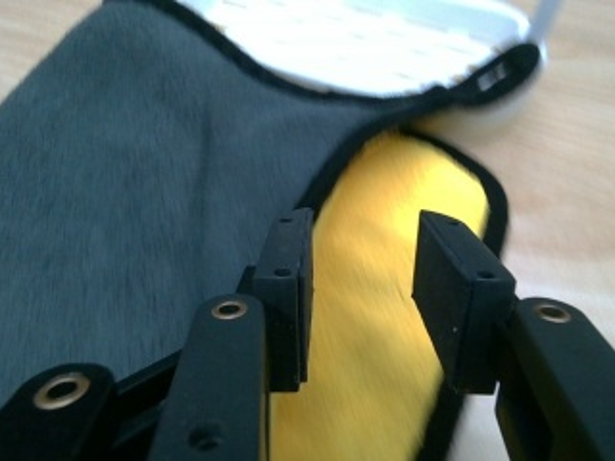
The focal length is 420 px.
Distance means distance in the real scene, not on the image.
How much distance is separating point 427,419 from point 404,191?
3.01 inches

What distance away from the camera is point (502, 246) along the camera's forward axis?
0.141 m

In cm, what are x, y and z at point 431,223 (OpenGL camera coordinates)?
(2.9, 0.2, -9.6)

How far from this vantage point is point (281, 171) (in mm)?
150

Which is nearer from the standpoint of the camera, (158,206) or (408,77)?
(158,206)

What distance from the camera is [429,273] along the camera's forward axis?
0.093 metres

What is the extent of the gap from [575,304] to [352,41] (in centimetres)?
14.1

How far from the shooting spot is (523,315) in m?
0.068

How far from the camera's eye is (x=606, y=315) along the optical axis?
0.126m

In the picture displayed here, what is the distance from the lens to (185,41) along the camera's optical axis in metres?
0.179

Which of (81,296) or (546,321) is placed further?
(81,296)

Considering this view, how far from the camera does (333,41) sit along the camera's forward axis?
0.622 feet

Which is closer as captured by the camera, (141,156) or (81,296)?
(81,296)

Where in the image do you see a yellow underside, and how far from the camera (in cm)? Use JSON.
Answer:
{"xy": [385, 289], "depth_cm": 13.3}

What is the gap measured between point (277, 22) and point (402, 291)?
14.3 centimetres

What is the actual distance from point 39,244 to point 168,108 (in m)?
0.069

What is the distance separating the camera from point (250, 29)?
7.77 inches

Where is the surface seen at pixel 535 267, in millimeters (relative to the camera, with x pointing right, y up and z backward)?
(77, -13, -136)
